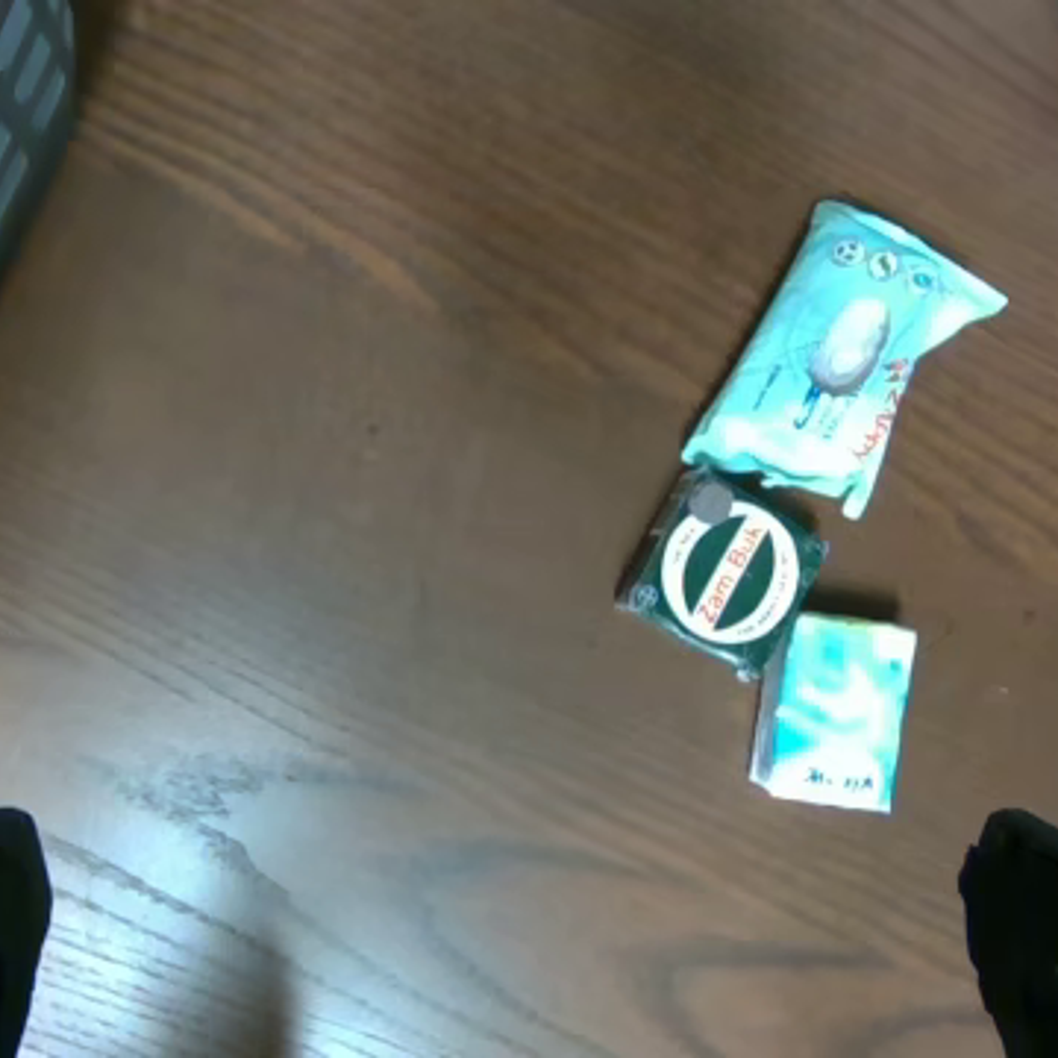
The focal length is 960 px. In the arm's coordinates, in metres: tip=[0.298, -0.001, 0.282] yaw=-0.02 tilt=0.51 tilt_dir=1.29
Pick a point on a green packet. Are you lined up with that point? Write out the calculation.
Green packet: at (730, 559)
Where the gripper would land: (391, 640)
Offset right in the image ≈ 0.132 m
Offset up in the image ≈ 0.034 m
Image right, in the arm's axes = (cos(yaw), sin(yaw)) = (cos(-0.02), sin(-0.02)) = (1.000, -0.020)
Image up, in the arm's axes = (-sin(yaw), cos(yaw)) = (0.020, 1.000)
Move = offset right * image right + offset up * image up = 0.132 * (1.000, -0.020) + 0.034 * (0.020, 1.000) = (0.133, 0.031) m
New position = tip + move = (0.298, -0.001) + (0.133, 0.031) = (0.431, 0.030) m
Distance to move = sqrt(0.133^2 + 0.031^2) = 0.137 m
Lined up (within 0.02 m)? 0.137 >= 0.02, so no
